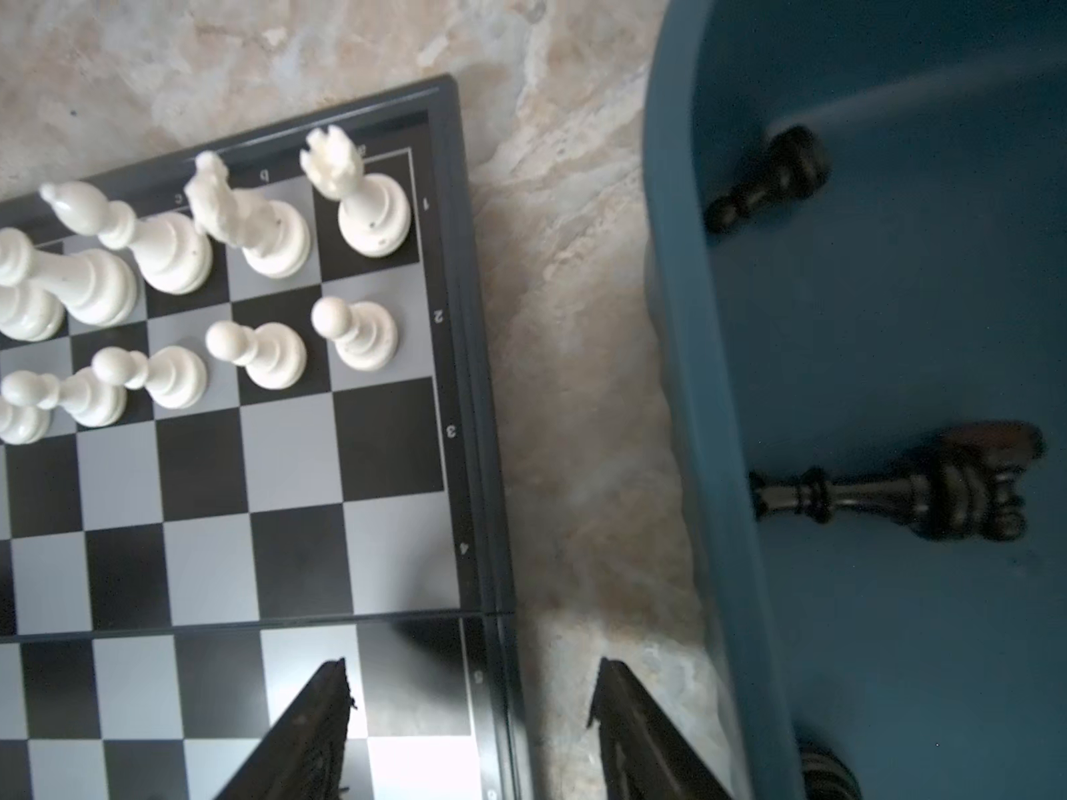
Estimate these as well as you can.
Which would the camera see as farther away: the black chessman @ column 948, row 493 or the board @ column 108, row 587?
The board is the farther one.
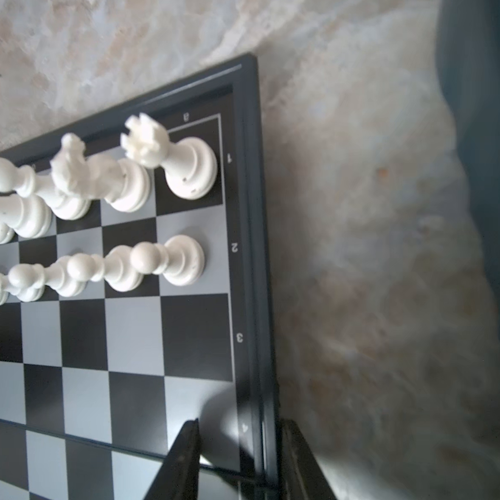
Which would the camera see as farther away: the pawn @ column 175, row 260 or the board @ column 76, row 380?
The board is the farther one.
